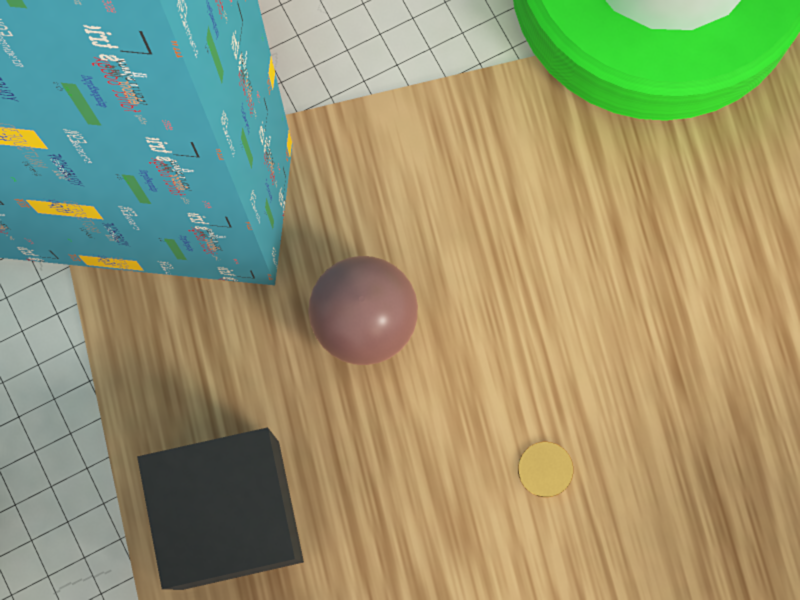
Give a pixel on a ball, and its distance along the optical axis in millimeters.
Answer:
(363, 310), 494 millimeters

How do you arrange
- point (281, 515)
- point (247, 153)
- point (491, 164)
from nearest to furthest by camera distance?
1. point (247, 153)
2. point (281, 515)
3. point (491, 164)

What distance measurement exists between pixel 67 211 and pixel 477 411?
169 millimetres

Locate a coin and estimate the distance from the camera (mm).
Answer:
[545,469], 520 mm

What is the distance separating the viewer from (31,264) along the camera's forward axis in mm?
539

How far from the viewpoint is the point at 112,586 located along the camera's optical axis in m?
0.515

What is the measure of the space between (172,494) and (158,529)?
0.041ft

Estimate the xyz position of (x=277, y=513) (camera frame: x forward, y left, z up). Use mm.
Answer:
(474, 41, -72)

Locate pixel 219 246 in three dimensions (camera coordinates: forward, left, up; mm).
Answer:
(482, 62, 18)

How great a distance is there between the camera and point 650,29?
521mm

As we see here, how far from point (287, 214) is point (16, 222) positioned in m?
0.108

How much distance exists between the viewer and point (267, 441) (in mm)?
479

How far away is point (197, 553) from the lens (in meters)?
0.471

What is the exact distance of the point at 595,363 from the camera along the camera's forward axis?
0.530 metres

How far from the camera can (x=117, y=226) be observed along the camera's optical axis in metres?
0.469

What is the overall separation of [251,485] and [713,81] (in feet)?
0.728

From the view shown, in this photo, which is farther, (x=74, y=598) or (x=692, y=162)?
(x=692, y=162)

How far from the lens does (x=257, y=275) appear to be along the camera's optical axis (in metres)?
0.522
